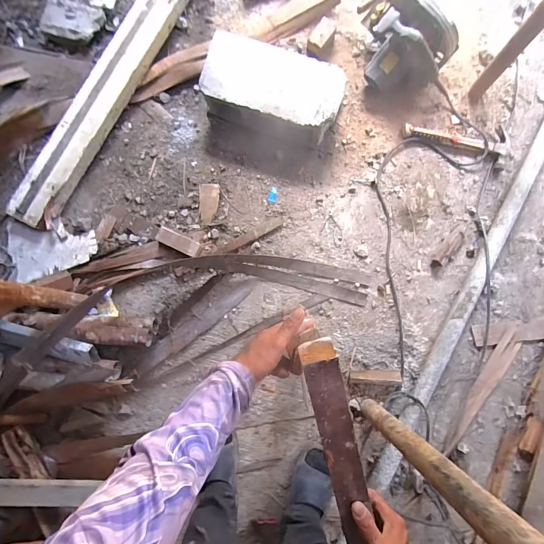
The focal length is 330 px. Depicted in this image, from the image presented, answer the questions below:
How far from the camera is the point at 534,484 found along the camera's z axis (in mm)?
812

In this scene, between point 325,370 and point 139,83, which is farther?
point 139,83

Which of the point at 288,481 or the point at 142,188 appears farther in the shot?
the point at 142,188

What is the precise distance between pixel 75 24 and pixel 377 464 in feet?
5.108

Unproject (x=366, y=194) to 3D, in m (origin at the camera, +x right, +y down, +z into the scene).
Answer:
(0.282, -0.231, 0.993)

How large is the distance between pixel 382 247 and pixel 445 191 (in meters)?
0.257

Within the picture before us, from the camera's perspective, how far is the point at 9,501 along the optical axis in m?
0.759

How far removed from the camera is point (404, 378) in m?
0.914

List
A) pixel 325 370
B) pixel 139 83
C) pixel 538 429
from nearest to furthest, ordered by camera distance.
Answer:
1. pixel 325 370
2. pixel 538 429
3. pixel 139 83

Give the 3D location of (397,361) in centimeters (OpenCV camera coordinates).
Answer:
(34.3, 24.4, 90.6)

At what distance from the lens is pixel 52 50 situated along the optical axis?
3.481ft

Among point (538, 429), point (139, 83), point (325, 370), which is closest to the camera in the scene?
point (325, 370)

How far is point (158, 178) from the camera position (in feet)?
3.315

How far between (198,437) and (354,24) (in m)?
1.229

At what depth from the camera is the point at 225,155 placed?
40.36 inches

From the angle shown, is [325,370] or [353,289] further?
[353,289]

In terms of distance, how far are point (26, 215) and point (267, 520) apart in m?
1.057

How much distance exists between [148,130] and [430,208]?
893 mm

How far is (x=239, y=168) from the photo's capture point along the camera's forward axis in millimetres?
1019

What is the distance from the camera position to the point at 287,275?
969mm

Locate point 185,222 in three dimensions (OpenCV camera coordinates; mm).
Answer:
(-256, -146, 985)

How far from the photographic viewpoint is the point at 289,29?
1033 mm

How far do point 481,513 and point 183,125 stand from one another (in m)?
1.116
